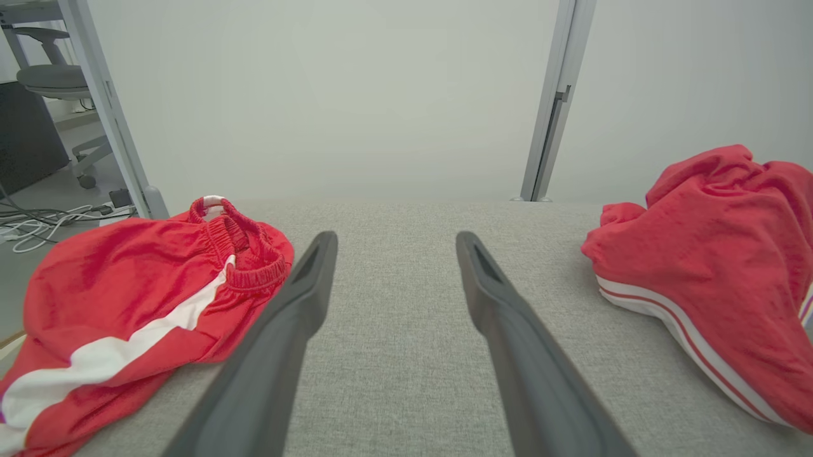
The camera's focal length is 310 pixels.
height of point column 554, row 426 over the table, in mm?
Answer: 152 mm.
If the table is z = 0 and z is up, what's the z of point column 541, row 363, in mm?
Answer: 152 mm.
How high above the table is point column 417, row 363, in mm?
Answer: 0 mm.
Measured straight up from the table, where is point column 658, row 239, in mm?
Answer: 76 mm.
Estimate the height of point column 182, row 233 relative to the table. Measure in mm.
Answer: 42 mm.
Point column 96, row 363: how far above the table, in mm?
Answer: 37 mm.
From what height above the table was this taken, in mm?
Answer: 208 mm.
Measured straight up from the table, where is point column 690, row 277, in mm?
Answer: 62 mm.
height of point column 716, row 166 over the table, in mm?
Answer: 125 mm.
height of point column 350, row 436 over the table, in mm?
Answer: 0 mm.
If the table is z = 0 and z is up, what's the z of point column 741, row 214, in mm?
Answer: 106 mm.
